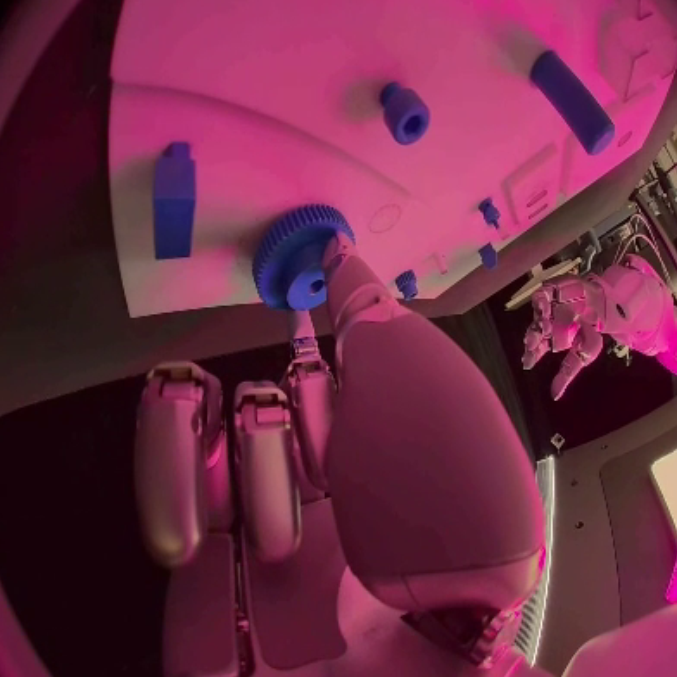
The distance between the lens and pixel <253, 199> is 9.6 centimeters.
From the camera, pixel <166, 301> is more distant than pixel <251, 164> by 4.1 centimeters.
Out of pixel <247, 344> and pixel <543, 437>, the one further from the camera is pixel <543, 437>.
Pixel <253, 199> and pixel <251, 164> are 1.6 centimeters apart.
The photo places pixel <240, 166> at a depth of 7.9 centimeters.
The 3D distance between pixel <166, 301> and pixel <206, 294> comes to 2.6 centimeters.
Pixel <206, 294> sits 13.7 centimeters from the camera.
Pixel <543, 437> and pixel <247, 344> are 316.9 centimeters apart.
